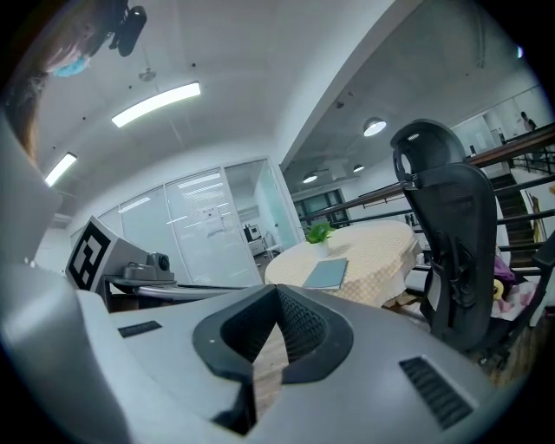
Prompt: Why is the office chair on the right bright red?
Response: The office chair on the right is black, not bright red.

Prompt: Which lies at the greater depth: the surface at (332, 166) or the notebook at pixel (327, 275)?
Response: The surface at (332, 166).

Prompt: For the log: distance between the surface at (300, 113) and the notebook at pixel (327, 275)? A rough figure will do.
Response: 1.9 m.

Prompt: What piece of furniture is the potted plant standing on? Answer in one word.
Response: Table

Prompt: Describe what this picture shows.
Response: A wide-angle view past a gripper shows a bright indoor space with glass partitions, a cloth-covered round table holding a plant and a flat notebook-like item, an office chair, and a railing on the right.

